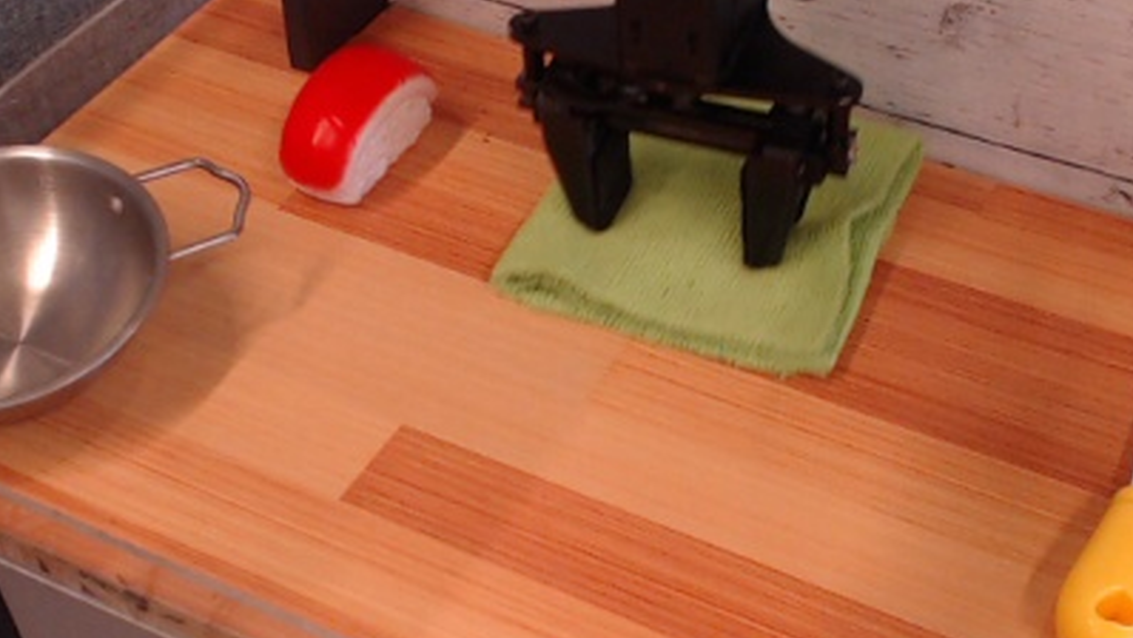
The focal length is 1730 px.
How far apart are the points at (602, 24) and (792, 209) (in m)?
0.077
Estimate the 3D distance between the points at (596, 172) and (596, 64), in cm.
3.9
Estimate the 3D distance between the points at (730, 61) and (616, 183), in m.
0.069
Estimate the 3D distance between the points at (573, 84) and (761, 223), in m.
0.066
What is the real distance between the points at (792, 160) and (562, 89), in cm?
7.2
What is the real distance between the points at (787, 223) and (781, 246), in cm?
1.0
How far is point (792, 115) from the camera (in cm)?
47.6
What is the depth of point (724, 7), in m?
0.454
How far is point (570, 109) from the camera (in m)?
0.488
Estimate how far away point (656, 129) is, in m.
0.490
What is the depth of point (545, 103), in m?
0.491
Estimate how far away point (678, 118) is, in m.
0.489
